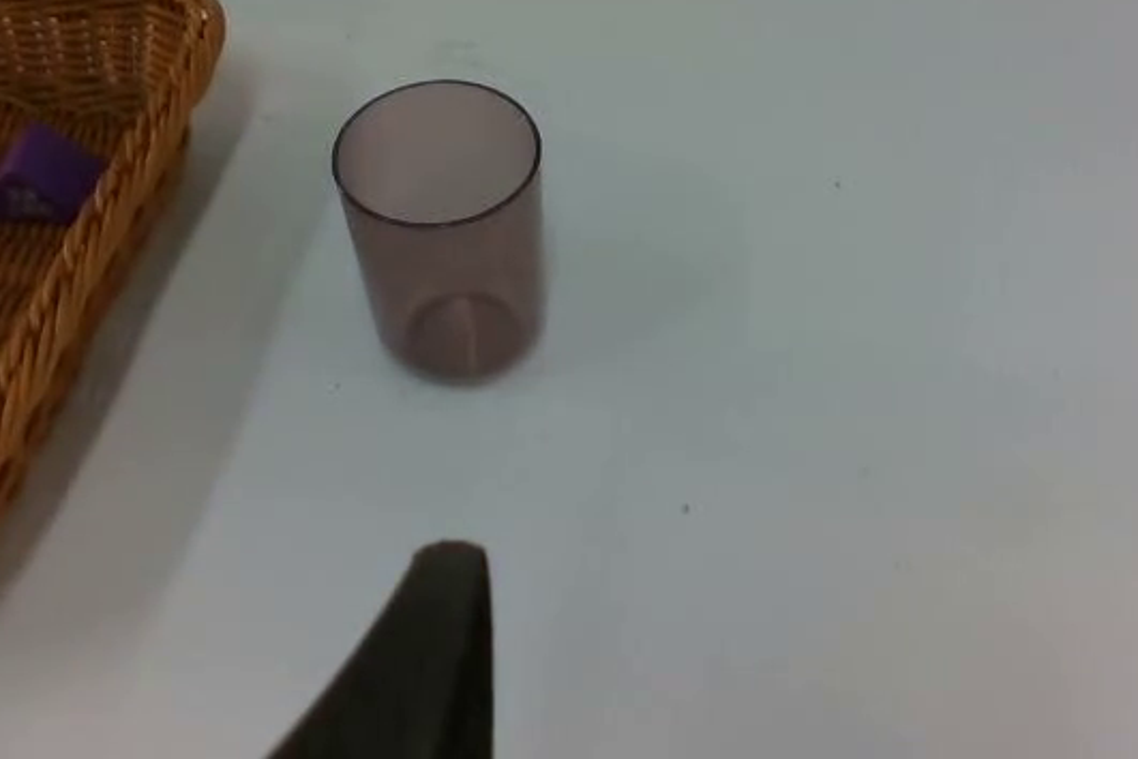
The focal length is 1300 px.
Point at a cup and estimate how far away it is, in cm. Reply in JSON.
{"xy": [436, 159], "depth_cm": 46.6}
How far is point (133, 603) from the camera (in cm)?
43.0
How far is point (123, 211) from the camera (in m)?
0.471
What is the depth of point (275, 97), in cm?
59.5
